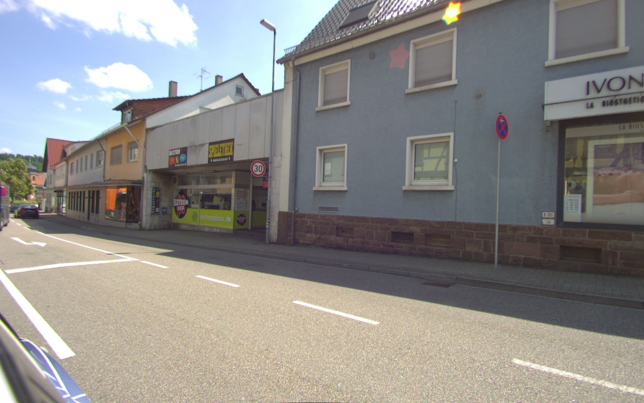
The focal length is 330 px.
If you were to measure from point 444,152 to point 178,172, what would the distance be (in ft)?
52.6

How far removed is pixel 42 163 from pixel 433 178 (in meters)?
68.5

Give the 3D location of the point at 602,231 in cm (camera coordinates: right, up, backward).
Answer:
(583, -62, -683)

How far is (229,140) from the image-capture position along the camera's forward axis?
14.8 metres

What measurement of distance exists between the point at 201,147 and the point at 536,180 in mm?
14091

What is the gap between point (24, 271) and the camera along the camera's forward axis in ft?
24.3

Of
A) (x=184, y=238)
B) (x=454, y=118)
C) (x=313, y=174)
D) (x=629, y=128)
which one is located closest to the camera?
(x=629, y=128)

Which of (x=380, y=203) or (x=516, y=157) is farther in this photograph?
(x=380, y=203)

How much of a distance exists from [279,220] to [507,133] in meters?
7.85

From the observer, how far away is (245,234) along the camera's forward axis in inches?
636

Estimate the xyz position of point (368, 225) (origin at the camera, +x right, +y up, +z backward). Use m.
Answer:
(1.56, -0.75, -10.18)

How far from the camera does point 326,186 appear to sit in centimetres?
1150

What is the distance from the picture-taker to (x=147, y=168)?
20608 millimetres

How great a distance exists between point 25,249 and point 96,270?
6.48 metres

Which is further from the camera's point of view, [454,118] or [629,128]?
[454,118]

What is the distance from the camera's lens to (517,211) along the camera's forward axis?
7.79 meters

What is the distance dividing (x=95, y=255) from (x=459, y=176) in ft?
35.0

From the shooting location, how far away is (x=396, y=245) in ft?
31.6

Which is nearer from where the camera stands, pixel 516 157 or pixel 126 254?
pixel 516 157

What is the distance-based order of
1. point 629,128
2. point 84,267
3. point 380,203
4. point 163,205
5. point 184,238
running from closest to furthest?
1. point 629,128
2. point 84,267
3. point 380,203
4. point 184,238
5. point 163,205

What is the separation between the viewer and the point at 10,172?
78.1m

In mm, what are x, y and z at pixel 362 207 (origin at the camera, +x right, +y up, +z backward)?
(1416, -210, -10383)

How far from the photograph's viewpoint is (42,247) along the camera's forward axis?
1217cm
